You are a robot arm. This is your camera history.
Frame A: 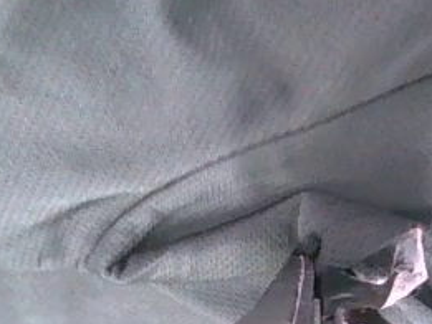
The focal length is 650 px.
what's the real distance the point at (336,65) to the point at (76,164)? The Euclidean distance from the point at (336,65) to the point at (76,164) measures 6.8 cm.
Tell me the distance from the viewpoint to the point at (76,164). The scene depth at the point at (76,164) is 16.3 cm.
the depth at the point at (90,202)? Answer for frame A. Looking through the camera, the point at (90,202) is about 17.2 cm away.
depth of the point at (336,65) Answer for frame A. Seen from the camera, the point at (336,65) lies at a depth of 13.3 cm.
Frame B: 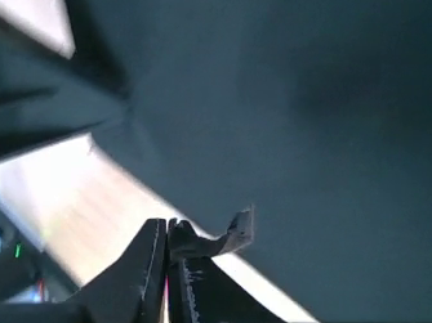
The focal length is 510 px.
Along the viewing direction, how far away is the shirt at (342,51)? From the lens, the shirt at (342,51) is about 17.9 cm away.
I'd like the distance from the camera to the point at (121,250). The distance from the camera to the point at (121,250) is 39.5 cm.
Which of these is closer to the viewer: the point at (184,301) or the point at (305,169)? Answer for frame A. Between the point at (184,301) and the point at (305,169), the lens is nearest to the point at (305,169).
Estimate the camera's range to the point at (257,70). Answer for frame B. In camera coordinates, the point at (257,70) has a depth of 20.9 cm.
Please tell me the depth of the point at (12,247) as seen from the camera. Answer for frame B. Along the camera's viewing axis, the point at (12,247) is 57.6 cm out.
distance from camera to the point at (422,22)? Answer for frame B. Relative to the camera, the point at (422,22) sits at a depth of 15.6 cm.
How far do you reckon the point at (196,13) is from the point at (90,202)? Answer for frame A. The point at (196,13) and the point at (90,202) sit about 6.0 cm from each other.
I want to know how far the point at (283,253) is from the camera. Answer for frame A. Measured from the camera, the point at (283,253) is 16.2 cm away.
